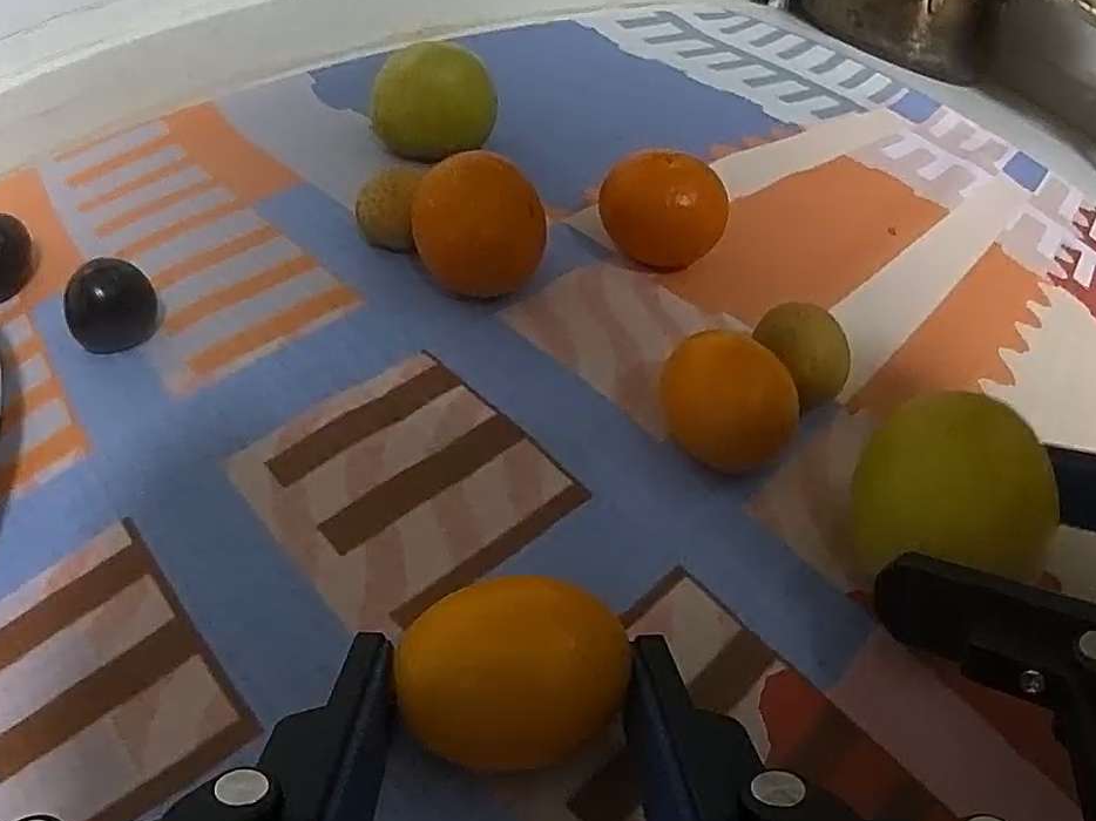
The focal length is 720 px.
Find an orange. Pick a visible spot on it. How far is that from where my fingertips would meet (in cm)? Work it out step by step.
Where the fingertips would meet: at (506, 658), depth ~ 13.1 cm
Orange: at (728, 397), depth ~ 15.1 cm
Forward = object depth - fingertip depth = 15.1 - 13.1 = 2.0 cm
Right of the fingertips ~ 4.8 cm
Down from the fingertips ~ -5.1 cm
Straight-line distance = sqrt(forward**2 + right**2 + down**2) = sqrt(2.0**2 + 4.8**2 + (-5.1)**2) = 7.3 cm
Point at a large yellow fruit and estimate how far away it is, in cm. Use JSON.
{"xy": [434, 94], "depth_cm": 23.2}
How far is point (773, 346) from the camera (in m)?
0.172
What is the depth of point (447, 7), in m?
0.366
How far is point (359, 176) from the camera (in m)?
0.247
